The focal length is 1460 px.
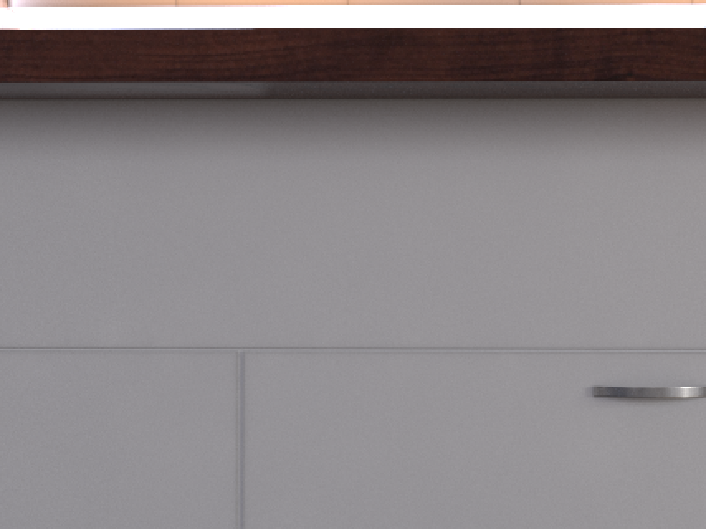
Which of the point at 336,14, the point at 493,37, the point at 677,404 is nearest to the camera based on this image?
the point at 493,37

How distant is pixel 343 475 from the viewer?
58.1 inches

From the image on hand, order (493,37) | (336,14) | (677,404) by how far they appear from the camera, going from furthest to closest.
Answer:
(336,14) → (677,404) → (493,37)

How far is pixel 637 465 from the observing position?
1452mm

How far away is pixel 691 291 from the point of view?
1.45 meters

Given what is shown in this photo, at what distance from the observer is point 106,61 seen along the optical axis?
1386 millimetres

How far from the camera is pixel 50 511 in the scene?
1.50 meters

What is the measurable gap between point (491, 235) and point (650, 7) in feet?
9.34

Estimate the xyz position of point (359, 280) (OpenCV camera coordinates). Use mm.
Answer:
(7, 16, 1479)

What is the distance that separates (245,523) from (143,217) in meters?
0.33

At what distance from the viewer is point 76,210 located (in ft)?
4.94

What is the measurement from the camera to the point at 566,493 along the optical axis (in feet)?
4.78

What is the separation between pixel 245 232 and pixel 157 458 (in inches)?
9.7

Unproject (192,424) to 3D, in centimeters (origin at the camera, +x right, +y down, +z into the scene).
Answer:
(-16, 16, 149)

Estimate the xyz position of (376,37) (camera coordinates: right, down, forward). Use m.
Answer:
(0.02, -0.21, 1.36)

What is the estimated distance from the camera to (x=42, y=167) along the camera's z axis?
151 centimetres

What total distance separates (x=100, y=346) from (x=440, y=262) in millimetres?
356

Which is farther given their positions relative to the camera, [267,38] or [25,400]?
[25,400]

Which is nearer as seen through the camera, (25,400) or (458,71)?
(458,71)

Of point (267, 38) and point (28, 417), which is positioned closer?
point (267, 38)

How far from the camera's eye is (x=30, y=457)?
4.94ft

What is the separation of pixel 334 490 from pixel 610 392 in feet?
0.97

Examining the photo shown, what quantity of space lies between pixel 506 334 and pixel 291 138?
29 centimetres
